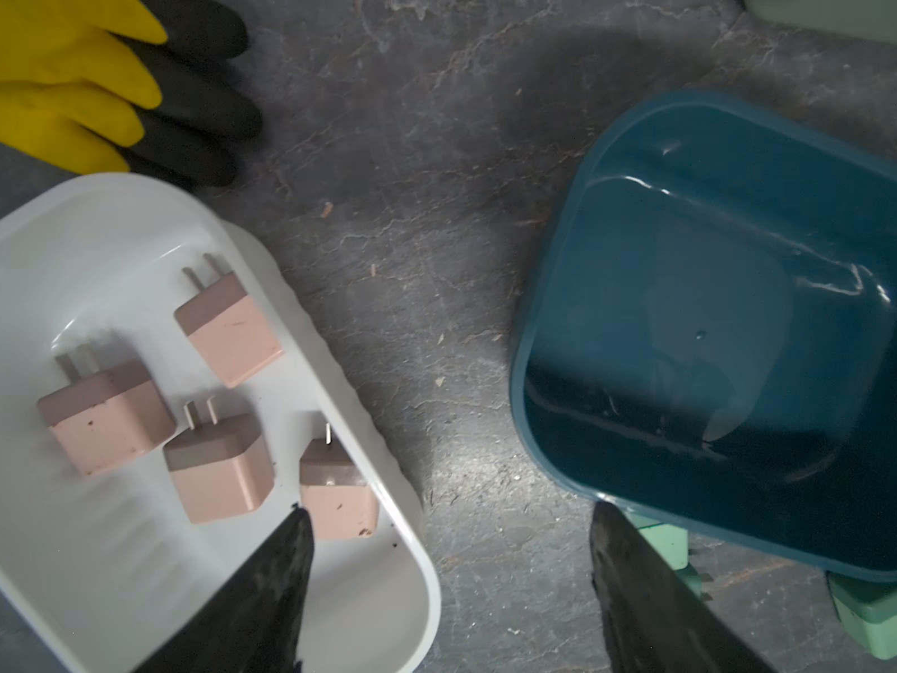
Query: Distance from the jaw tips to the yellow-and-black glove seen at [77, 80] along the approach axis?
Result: 5.7 in.
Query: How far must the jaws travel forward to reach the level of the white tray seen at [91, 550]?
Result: 2.4 in.
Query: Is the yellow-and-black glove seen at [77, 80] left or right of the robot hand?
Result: Left.
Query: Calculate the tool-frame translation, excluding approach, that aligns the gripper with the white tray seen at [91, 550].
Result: 7.1 in left and 3.6 in down.
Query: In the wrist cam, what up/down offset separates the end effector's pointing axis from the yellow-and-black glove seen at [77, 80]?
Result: 4.2 in up.
